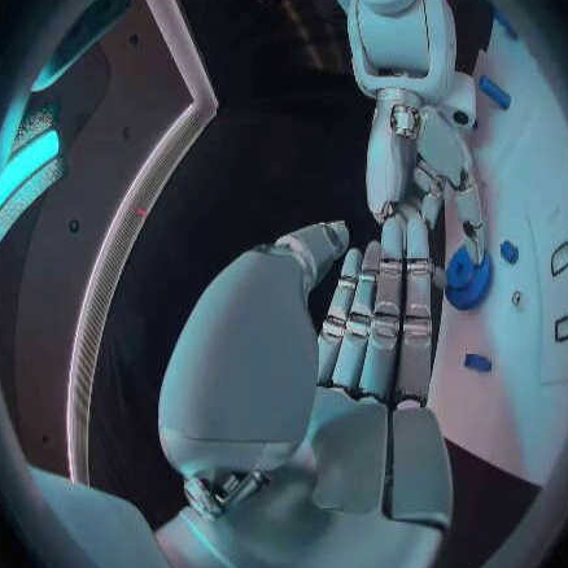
the surface at 293,162–the surface at 235,121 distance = 755 millimeters
the surface at 165,162–the surface at 177,217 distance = 536 millimeters
the surface at 441,378–the surface at 156,253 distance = 1387 millimeters
foreground pick, the surface at 206,161 vs the surface at 293,162 = the surface at 293,162
more distant: the surface at 441,378 or the surface at 177,217 = the surface at 177,217
camera range to the surface at 156,253 = 1004 millimeters
